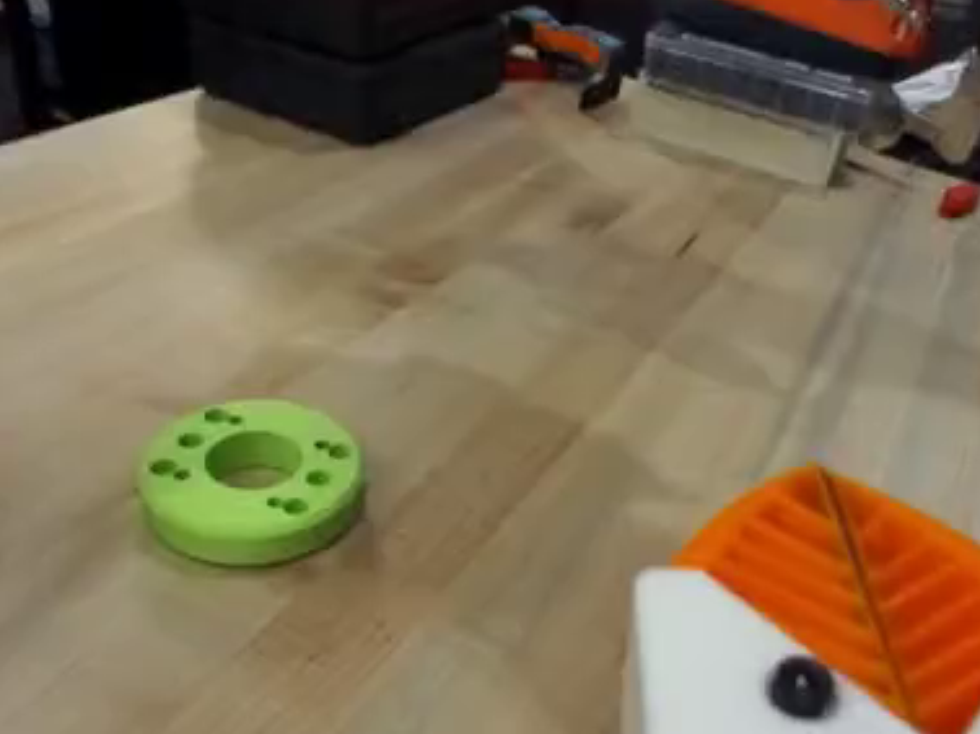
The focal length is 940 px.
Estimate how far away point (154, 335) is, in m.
0.48
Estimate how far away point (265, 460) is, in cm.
41.2
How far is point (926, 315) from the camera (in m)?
0.66
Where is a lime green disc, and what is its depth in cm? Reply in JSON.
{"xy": [250, 470], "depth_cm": 41.0}
